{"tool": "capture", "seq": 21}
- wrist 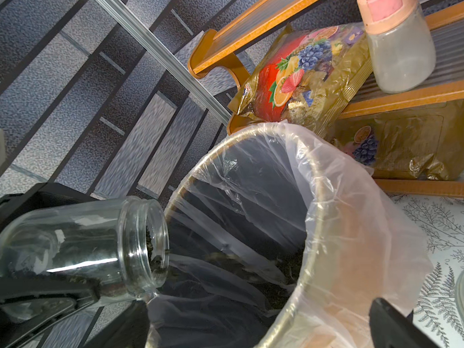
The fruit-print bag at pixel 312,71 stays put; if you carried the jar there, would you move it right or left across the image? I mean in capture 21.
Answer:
Left
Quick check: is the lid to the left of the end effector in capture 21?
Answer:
No
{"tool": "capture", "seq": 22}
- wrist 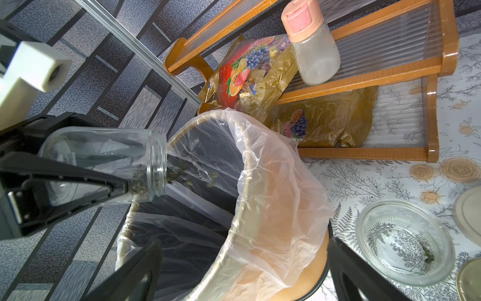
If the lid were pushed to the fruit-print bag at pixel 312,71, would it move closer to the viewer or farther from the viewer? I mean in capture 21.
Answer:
Farther
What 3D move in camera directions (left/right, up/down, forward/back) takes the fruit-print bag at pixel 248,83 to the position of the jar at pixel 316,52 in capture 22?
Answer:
0.100 m to the right, 0.009 m up, 0.088 m back
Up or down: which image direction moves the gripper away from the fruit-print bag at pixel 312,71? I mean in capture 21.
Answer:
Down
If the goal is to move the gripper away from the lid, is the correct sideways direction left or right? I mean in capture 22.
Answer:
Left
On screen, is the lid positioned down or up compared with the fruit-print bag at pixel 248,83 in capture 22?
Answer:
Up
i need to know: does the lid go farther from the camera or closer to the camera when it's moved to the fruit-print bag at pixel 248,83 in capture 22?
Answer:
Farther
